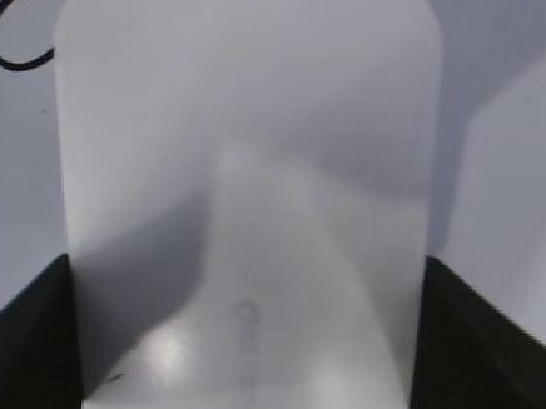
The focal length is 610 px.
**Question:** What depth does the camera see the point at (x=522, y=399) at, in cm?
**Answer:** It's roughly 7.5 centimetres from the lens.

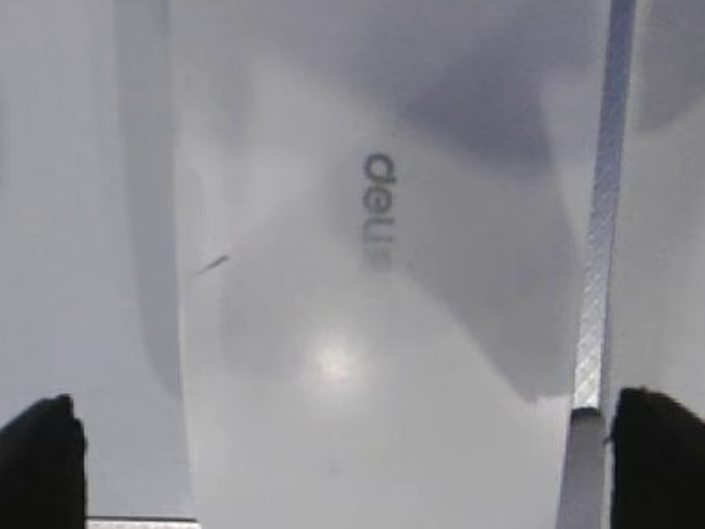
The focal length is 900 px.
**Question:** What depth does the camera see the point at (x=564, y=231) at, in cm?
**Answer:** It's roughly 13.3 centimetres from the lens.

